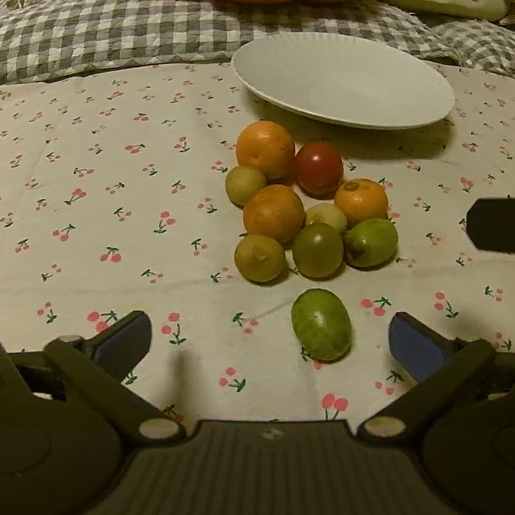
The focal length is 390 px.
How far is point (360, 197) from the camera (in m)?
0.23
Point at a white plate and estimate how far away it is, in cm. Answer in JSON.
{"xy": [343, 80], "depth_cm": 38.8}
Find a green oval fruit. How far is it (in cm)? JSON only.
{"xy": [320, 319], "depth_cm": 17.4}
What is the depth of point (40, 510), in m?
0.04
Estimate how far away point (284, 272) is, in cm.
21.6
